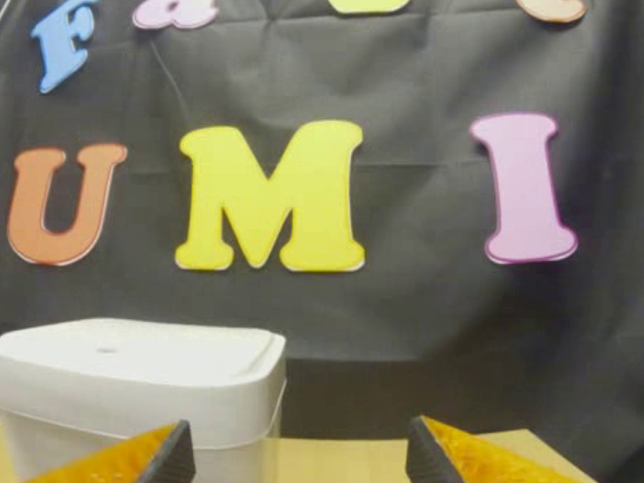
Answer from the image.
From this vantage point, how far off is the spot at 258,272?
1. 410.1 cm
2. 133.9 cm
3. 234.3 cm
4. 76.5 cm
4.
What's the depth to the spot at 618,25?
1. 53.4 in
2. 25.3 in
2.
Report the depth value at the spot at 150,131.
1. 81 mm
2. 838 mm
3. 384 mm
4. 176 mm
2.
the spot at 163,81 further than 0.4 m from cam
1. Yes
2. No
1.
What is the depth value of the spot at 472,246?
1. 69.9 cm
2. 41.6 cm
1.
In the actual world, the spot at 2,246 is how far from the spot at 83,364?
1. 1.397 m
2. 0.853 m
2.
